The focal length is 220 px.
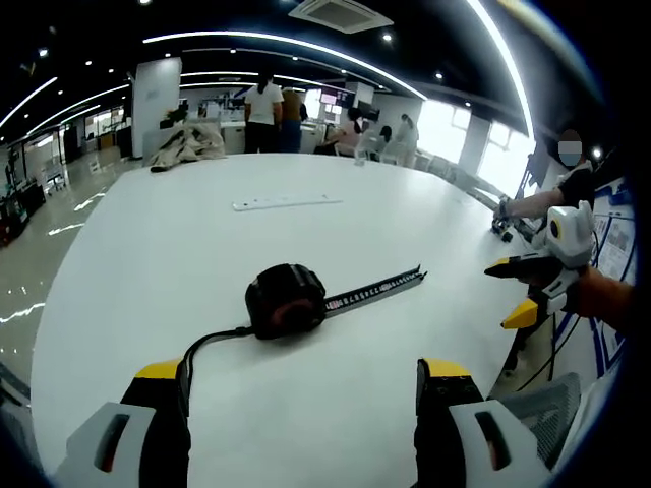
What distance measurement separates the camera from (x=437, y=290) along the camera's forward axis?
0.366 m

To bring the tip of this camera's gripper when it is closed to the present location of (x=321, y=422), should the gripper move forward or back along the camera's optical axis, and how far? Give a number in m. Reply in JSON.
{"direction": "forward", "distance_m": 0.058}

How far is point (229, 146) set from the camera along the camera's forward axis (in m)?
2.561

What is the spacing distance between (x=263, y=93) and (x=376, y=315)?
2714mm

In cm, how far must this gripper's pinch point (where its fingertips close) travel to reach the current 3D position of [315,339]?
14.5

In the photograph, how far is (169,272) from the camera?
0.289 m

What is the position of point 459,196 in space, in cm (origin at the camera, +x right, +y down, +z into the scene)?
(101.5, -42.3, 119.4)

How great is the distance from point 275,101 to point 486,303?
272.5 centimetres

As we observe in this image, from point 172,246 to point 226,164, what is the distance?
57.1 centimetres

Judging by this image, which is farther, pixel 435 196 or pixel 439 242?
pixel 435 196

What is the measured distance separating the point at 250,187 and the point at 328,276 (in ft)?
1.289

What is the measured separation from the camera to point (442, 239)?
1.828 feet

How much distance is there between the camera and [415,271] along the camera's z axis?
0.376 m

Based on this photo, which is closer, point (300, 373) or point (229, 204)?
point (300, 373)

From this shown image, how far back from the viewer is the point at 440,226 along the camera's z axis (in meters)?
0.641

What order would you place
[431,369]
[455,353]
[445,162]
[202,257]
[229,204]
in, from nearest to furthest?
[431,369], [455,353], [202,257], [229,204], [445,162]

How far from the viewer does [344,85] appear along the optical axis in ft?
17.087

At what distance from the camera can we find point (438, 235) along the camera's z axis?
1.880 ft

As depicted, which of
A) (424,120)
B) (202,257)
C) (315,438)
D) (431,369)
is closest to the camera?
(431,369)

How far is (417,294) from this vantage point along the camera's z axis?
1.143ft

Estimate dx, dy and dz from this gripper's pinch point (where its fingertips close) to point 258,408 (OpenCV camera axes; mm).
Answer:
(-57, 94, 61)

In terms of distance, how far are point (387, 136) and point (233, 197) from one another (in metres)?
3.749

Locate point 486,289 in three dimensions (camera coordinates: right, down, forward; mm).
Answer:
(430, 76, 399)

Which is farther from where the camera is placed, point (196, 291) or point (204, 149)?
point (204, 149)

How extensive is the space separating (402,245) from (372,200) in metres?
0.255

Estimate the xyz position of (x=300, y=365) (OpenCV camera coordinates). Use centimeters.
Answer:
(-1.3, 12.2, 22.4)

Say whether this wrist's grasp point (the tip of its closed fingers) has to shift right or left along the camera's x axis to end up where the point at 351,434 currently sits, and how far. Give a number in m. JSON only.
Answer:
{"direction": "right", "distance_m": 0.037}
